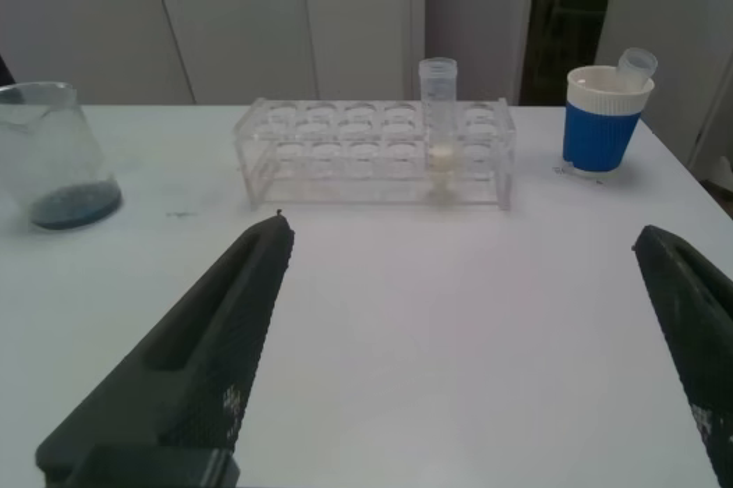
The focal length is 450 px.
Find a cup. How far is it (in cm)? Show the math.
Position in the image: (604, 106)
Endpoints: (605, 174), (611, 67)
Size in pixels = sqrt((611 - 605)^2 + (174 - 67)^2) = 107 px
True size: about 10.4 cm
Distance = focal length * true size / size in pixels = 450 * 10.4 / 107 = 43.7 cm
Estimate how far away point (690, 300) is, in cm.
9.8
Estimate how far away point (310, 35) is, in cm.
126.4
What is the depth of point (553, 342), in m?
0.296
